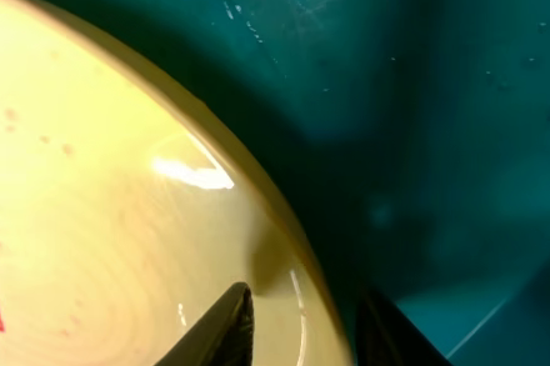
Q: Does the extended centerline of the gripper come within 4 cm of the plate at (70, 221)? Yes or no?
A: no
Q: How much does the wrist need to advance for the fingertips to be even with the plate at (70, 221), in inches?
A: around 0.3 in
